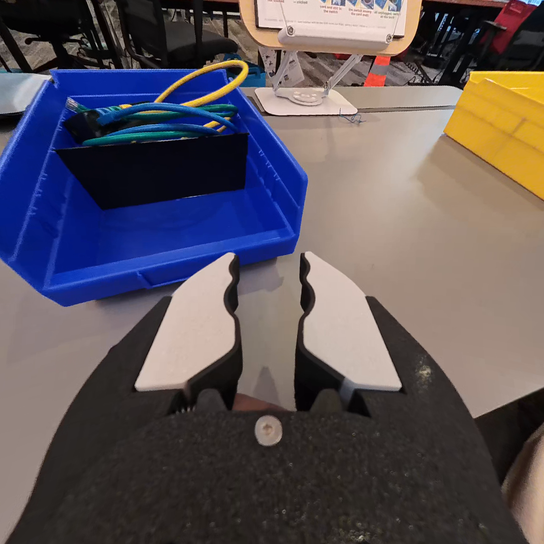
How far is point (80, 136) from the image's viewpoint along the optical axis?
0.256 metres

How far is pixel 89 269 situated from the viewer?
6.93 inches

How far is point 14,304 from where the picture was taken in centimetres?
20.6

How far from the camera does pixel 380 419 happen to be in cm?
5.4

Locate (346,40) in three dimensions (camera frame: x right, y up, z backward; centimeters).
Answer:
(13.2, 41.1, -40.6)

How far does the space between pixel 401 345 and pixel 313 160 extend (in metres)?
0.395

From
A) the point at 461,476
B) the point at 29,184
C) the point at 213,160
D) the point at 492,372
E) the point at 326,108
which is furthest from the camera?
the point at 326,108

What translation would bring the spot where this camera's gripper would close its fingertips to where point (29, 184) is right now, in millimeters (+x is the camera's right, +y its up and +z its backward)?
(-189, 59, -36)

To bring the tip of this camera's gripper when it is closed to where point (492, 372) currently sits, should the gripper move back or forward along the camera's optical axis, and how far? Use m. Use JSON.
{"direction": "forward", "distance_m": 0.060}

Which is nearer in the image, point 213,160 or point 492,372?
point 492,372

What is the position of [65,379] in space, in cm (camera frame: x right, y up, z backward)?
(-15.8, -8.2, -17.5)

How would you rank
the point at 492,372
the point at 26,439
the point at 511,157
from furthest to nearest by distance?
1. the point at 511,157
2. the point at 492,372
3. the point at 26,439

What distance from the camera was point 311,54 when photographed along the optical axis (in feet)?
11.704

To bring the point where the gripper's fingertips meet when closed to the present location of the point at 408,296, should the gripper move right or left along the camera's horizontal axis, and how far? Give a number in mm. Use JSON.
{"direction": "right", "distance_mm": 148}

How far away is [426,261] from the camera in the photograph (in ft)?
0.907

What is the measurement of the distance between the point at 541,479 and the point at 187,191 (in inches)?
17.34

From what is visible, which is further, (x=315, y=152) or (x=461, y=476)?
(x=315, y=152)

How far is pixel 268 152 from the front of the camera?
23.3cm

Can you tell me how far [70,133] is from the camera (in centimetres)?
25.8

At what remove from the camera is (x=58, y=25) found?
5.866 ft

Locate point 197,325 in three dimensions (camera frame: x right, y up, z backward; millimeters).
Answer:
(-26, -19, -79)

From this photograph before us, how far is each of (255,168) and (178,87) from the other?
17.2cm

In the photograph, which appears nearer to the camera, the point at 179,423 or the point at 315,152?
the point at 179,423

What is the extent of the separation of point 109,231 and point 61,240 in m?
0.073

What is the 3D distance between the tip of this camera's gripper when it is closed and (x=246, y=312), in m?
0.094

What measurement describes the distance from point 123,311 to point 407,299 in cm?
28.3

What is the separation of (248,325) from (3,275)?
0.801 ft
